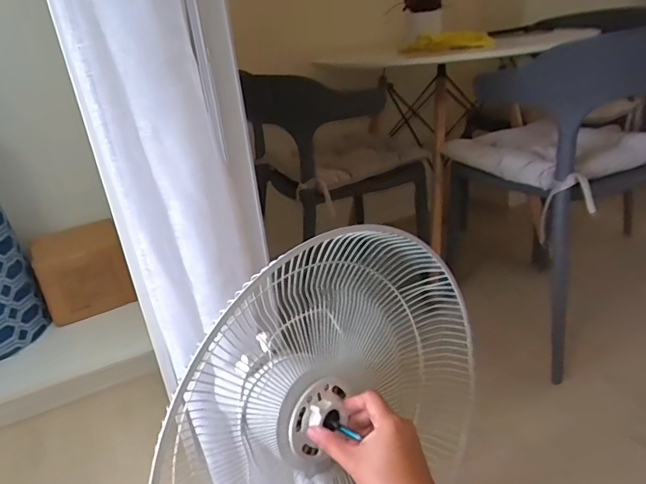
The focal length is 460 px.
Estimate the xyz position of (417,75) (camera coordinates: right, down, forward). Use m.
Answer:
(0.292, -0.517, 1.463)

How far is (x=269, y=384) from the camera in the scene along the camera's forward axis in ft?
1.99

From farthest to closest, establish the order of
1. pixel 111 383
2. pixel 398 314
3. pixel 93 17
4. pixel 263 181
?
pixel 263 181
pixel 111 383
pixel 398 314
pixel 93 17

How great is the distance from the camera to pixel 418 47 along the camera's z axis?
1291 millimetres

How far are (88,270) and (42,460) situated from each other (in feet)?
1.67

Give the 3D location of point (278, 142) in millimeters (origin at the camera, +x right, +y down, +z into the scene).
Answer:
(-138, -304, 1397)

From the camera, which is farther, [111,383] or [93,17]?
[111,383]

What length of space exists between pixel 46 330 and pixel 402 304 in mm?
1202

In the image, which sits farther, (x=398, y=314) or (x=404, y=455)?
(x=398, y=314)

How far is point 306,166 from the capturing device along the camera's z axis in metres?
1.16

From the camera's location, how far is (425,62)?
1.36m

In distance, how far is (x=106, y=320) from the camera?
4.530 feet

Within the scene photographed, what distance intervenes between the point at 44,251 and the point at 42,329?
0.821 ft

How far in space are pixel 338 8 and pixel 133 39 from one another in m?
1.34

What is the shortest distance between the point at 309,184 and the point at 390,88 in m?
0.59

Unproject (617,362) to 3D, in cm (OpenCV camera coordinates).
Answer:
(73.9, 30.5, 122.8)

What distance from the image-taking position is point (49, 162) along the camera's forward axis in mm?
1399

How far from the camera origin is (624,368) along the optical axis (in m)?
1.22

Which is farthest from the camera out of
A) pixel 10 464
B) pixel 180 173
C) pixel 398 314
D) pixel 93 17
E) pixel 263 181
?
pixel 263 181

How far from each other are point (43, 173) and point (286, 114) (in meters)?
0.81

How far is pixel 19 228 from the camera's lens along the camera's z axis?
1449 mm

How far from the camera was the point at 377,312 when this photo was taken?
0.60 metres

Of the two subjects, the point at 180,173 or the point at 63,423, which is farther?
the point at 63,423
